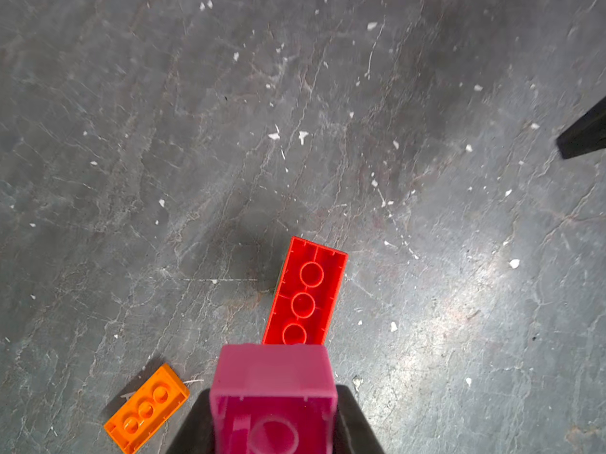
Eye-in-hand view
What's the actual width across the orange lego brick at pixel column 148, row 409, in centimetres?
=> Roughly 3.2 cm.
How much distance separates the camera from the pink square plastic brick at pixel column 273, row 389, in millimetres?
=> It's roughly 73 mm from the lens.
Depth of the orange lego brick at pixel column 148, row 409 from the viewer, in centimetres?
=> Roughly 26.0 cm.
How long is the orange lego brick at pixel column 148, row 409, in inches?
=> Somewhere around 2.7 in.
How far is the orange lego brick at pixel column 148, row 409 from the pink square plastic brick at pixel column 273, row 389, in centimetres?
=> Just about 23.6 cm.
